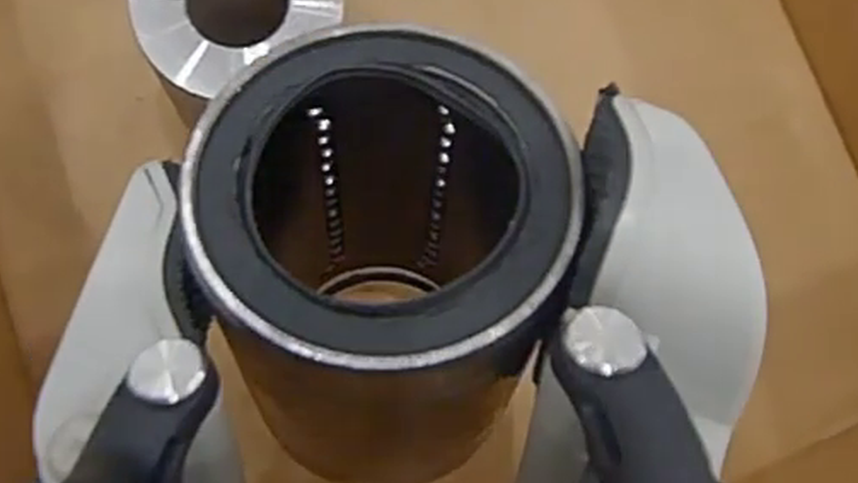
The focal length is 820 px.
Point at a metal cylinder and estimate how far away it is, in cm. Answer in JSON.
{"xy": [408, 343], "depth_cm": 9.5}
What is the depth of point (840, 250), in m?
0.195
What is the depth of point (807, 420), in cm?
18.7
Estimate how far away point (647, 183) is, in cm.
10.2
